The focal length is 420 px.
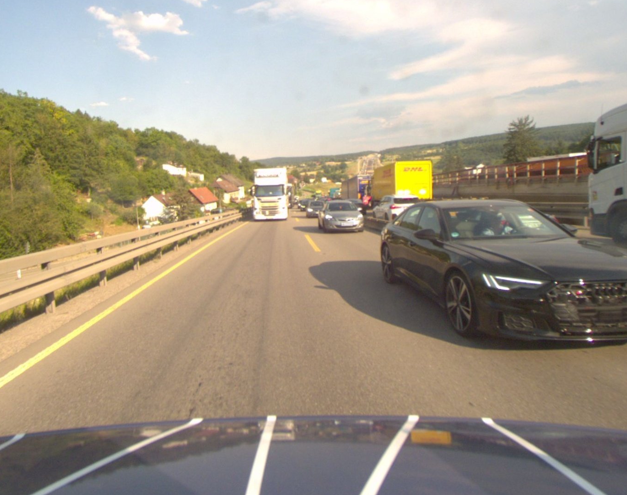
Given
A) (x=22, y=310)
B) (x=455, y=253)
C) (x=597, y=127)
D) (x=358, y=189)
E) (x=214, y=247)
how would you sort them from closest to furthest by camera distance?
(x=22, y=310)
(x=455, y=253)
(x=597, y=127)
(x=214, y=247)
(x=358, y=189)

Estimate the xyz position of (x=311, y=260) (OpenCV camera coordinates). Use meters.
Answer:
(-0.15, 0.32, 11.48)

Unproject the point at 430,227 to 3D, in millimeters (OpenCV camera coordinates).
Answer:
(1596, -300, 6096)

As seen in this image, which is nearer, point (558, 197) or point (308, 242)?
point (308, 242)

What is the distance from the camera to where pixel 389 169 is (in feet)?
105

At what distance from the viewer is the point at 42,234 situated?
55.4 metres

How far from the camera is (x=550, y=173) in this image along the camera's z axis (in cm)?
3094

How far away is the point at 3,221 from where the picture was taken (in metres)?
50.6

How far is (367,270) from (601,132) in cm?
730

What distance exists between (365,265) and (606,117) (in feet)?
23.8

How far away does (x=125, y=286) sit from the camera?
8449mm

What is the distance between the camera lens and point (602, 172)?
11.4 m

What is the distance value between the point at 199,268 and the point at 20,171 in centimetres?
6999

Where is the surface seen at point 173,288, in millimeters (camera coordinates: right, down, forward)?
(-2800, 783, 8112)

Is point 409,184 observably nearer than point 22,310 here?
No

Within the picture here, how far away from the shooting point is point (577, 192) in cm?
2714

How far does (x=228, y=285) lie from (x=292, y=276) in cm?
159

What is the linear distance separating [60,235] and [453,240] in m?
73.3

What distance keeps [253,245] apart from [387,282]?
8.43 metres

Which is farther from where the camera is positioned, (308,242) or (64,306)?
(308,242)

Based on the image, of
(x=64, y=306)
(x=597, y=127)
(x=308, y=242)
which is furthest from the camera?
(x=308, y=242)

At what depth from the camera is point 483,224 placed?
21.2 ft

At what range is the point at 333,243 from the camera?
1537cm
